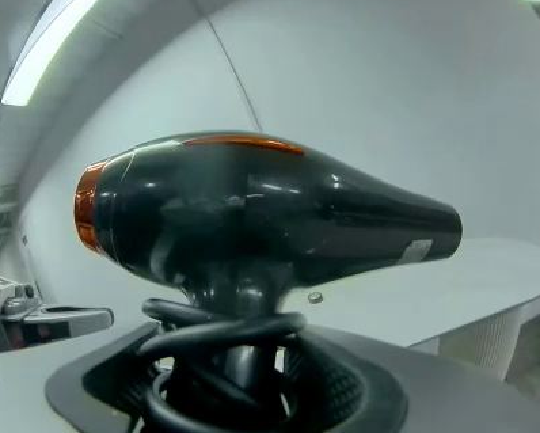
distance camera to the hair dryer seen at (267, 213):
9.7 cm
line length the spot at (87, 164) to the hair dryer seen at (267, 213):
167.9 cm
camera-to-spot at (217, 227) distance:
9.2 cm
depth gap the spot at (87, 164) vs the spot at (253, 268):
98.7 cm
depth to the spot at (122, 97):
95.6 cm
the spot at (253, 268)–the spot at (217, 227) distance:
2.7 cm
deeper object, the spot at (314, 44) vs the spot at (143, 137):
the spot at (143, 137)
